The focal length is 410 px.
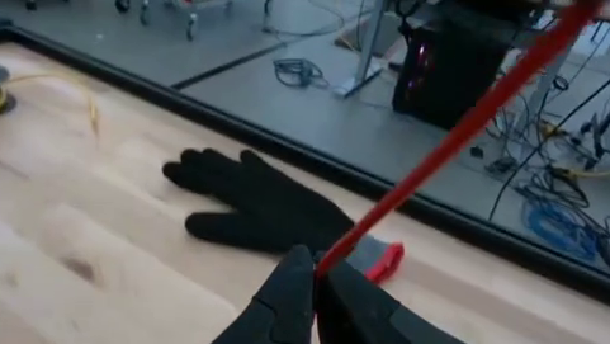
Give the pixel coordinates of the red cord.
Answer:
(463, 126)

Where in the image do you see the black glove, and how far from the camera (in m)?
[246, 202], 0.345 m

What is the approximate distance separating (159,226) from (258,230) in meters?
0.082

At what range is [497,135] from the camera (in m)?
2.430

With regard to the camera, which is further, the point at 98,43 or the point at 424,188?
the point at 98,43

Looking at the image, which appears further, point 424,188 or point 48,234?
point 424,188

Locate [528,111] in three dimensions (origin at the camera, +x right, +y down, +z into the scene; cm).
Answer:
(124.4, -33.7, 241.3)

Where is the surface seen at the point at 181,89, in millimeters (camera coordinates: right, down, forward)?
(-681, -453, 2250)

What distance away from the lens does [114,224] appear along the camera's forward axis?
0.318 m

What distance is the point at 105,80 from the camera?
1.676 feet

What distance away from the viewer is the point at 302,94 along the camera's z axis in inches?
97.08

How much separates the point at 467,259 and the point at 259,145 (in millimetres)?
230

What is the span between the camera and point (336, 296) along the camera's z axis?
0.078 metres

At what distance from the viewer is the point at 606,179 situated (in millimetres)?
2197

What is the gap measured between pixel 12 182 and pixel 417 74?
7.620ft

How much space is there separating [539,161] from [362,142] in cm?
93.9

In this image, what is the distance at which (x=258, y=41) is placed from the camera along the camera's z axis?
10.234 feet

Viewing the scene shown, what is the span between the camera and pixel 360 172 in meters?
0.415

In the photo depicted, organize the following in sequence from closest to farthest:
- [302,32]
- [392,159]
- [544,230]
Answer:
[544,230] → [392,159] → [302,32]
